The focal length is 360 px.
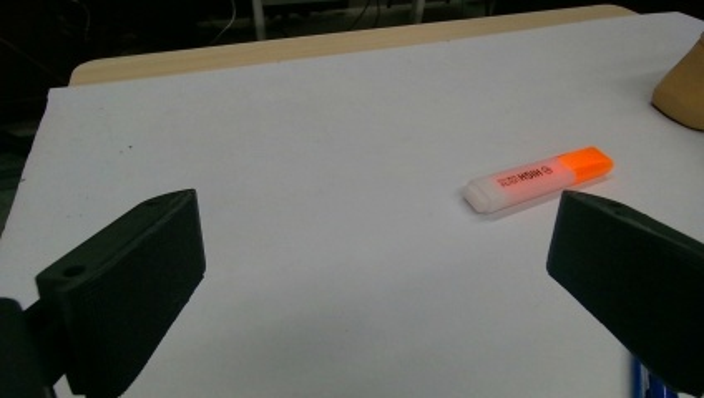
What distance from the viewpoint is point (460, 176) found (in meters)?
0.261

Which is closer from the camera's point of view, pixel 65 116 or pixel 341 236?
pixel 341 236

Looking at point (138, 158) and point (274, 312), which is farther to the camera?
point (138, 158)

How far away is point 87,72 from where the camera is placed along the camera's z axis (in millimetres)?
368

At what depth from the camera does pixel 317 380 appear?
163mm

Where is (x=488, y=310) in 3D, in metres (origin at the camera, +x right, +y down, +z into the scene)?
(0.073, 0.060, 0.192)

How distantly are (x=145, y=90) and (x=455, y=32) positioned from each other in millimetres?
384

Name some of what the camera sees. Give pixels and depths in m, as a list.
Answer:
- orange highlighter (538, 176): 0.246 m

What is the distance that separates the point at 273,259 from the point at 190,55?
0.309m

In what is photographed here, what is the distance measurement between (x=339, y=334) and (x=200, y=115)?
0.214 metres

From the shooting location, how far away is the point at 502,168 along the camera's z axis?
0.887 ft

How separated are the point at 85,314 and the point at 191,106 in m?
0.280

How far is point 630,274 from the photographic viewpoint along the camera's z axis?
2.88 inches

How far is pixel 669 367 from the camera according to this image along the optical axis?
0.066 meters

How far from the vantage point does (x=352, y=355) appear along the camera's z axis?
17.2cm

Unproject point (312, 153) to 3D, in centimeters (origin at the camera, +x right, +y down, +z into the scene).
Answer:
(-2.9, -3.4, 27.0)

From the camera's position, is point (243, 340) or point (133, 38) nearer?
point (243, 340)

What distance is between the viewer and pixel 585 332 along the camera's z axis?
186 mm
